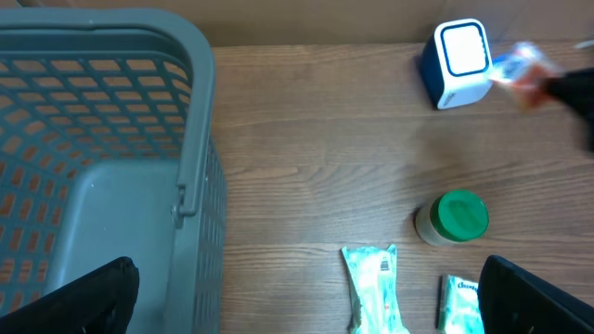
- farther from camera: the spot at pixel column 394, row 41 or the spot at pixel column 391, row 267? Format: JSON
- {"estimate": "spot at pixel column 394, row 41"}
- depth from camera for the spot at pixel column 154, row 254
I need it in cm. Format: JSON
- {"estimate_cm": 44.2}
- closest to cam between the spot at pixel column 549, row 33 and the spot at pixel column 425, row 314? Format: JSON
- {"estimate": "spot at pixel column 425, row 314"}
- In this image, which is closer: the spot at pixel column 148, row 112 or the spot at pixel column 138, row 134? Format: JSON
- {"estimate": "spot at pixel column 148, row 112"}
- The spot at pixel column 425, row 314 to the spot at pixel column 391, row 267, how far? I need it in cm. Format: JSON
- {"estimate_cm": 8.2}
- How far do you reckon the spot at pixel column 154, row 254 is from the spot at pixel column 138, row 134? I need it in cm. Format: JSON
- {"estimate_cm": 17.6}
